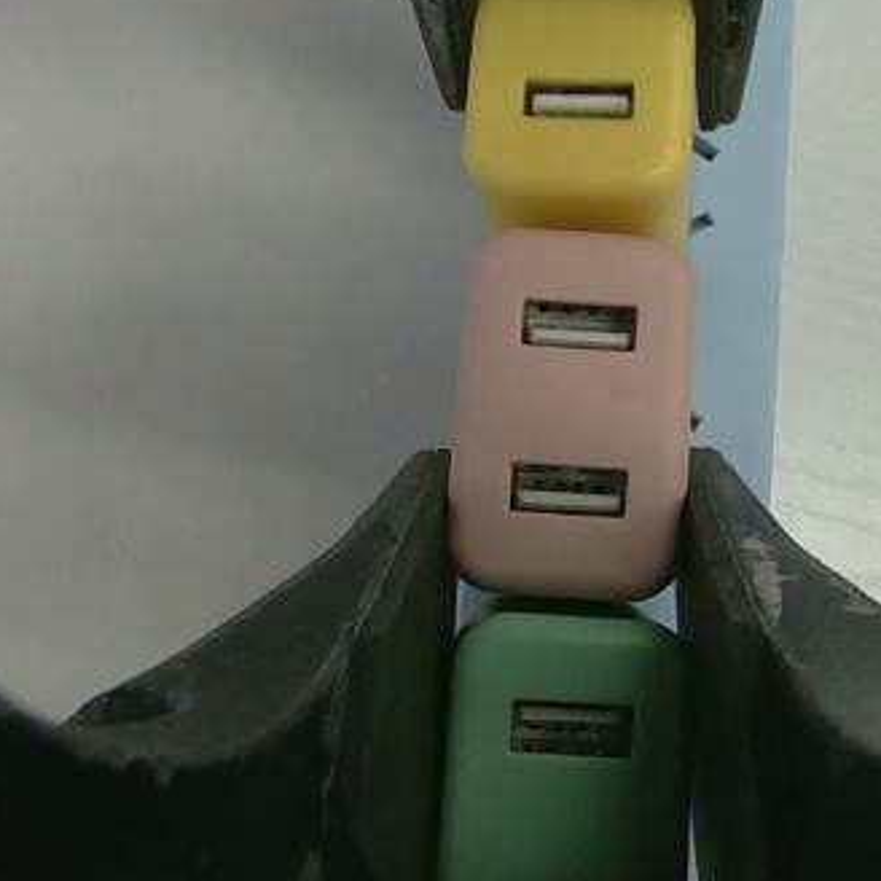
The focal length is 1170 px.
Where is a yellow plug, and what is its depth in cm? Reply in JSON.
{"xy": [578, 111], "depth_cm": 13.0}
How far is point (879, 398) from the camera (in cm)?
21.4
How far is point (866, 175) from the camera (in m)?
0.230
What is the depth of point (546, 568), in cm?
12.0
